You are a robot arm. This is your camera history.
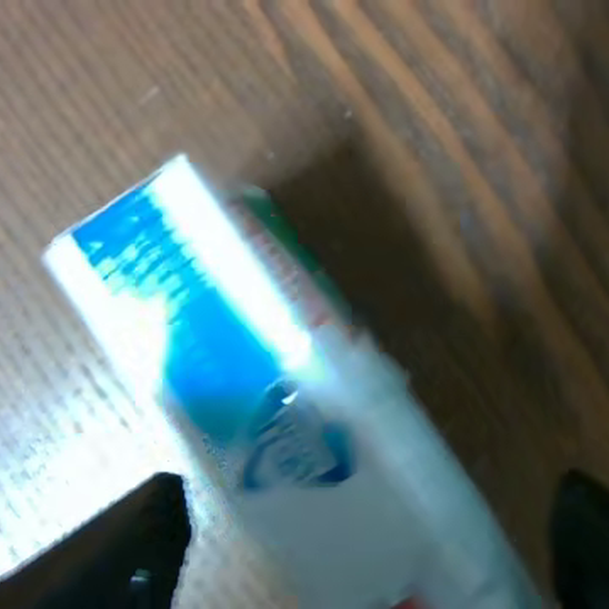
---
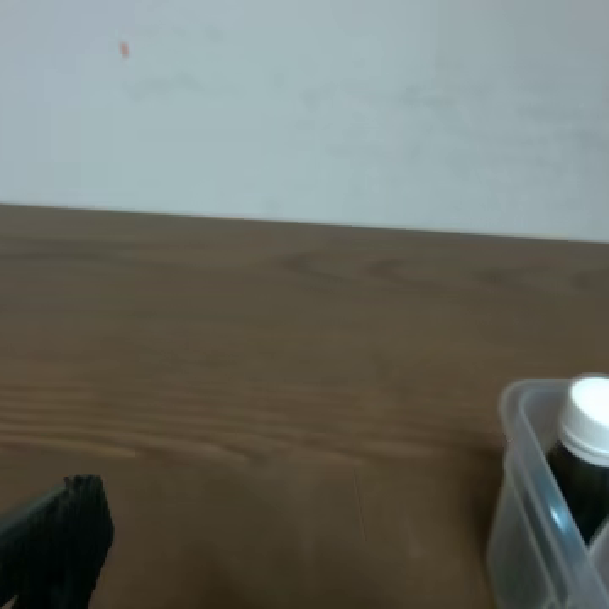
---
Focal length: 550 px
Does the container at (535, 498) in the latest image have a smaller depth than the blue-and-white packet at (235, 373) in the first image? no
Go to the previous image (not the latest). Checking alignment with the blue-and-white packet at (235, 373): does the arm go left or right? left
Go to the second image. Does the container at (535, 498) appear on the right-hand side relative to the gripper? yes
